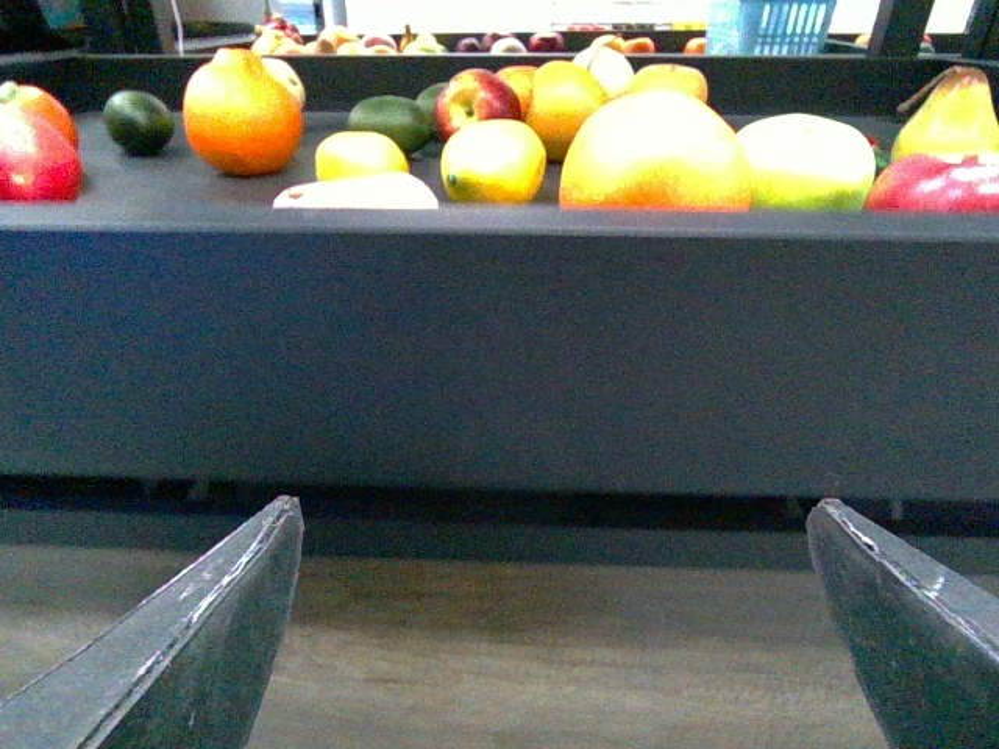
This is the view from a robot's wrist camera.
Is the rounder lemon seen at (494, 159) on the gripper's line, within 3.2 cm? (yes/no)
Yes.

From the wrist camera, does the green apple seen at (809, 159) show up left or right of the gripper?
My answer: right.

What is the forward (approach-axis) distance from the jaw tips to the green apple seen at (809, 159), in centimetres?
Still 23 cm.

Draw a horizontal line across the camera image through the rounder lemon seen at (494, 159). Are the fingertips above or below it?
The fingertips appear below the rounder lemon seen at (494, 159) in the camera image.

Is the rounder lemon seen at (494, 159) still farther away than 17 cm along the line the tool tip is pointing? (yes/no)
Yes.

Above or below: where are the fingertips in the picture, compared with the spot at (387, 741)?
The fingertips appear above the spot at (387, 741) in the picture.

